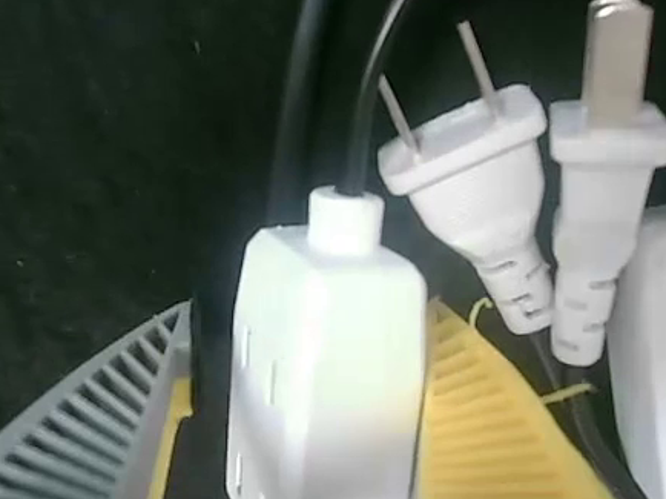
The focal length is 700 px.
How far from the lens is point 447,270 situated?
0.122 metres

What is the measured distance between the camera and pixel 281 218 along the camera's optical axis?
0.114 m

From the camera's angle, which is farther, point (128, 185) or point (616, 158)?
point (128, 185)

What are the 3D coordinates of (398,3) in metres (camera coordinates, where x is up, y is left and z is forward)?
(0.034, -0.009, 0.098)

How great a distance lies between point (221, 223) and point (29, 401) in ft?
0.165

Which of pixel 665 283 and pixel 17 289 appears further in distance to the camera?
pixel 17 289

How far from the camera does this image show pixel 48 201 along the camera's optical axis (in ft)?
0.372

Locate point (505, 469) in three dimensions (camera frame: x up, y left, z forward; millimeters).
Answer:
(-28, -22, 93)

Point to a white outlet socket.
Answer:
(316, 436)

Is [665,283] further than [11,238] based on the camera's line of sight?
No

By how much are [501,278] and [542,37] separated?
0.118 ft

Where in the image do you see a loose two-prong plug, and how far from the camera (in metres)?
[473, 185], 0.099 metres

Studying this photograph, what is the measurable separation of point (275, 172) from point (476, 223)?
3.2cm

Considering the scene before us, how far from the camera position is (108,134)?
0.110m

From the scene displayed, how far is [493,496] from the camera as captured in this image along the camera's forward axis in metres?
0.089

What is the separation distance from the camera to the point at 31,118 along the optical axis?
109 millimetres

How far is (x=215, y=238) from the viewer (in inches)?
4.59

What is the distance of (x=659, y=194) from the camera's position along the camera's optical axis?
11.3 cm

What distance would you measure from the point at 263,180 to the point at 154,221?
20 millimetres
